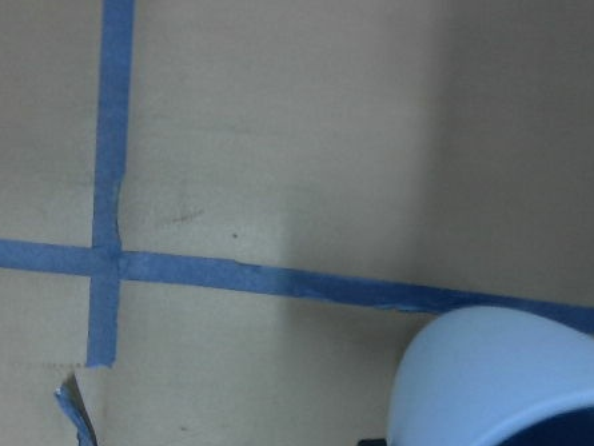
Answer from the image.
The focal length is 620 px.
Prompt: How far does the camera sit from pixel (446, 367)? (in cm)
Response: Approximately 17.0 cm.

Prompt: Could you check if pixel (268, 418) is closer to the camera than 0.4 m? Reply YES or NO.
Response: YES.

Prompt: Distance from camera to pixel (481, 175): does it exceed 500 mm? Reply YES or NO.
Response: NO.

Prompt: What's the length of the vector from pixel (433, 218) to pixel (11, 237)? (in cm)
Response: About 14.3 cm.

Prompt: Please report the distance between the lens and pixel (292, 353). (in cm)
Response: Approximately 21.8 cm.

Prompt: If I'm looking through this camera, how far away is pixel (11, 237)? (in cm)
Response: The depth is 21.8 cm.

